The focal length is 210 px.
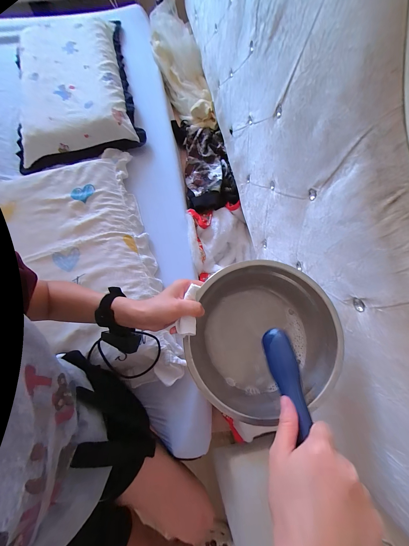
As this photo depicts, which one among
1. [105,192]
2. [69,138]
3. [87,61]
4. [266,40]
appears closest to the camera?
[266,40]

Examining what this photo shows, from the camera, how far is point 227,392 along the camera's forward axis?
315 mm

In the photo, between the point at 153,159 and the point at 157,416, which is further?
the point at 153,159

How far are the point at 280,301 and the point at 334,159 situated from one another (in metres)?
0.243

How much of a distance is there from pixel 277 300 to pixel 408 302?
173 mm

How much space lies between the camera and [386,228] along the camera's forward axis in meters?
0.261

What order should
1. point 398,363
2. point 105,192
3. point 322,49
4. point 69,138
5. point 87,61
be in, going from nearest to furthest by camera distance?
1. point 398,363
2. point 322,49
3. point 105,192
4. point 69,138
5. point 87,61

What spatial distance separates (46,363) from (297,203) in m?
0.487

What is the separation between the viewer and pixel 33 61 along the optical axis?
81.2 cm

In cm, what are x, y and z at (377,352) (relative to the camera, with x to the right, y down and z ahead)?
(23.5, 10.8, 28.7)

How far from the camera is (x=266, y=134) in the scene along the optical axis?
498mm

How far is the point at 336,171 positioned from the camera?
327mm

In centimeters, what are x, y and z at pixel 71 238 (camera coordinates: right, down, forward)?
(-35.1, -9.1, 56.2)

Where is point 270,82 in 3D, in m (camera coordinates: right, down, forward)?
(0.141, -0.407, 0.455)

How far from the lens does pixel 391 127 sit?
248mm

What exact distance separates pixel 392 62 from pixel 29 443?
1.800ft

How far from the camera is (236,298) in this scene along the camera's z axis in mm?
384

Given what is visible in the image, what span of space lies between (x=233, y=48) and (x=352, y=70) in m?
0.526

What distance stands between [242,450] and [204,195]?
0.731m

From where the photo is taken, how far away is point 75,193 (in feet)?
1.978

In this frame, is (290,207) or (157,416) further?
(157,416)

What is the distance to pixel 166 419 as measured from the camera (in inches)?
19.67
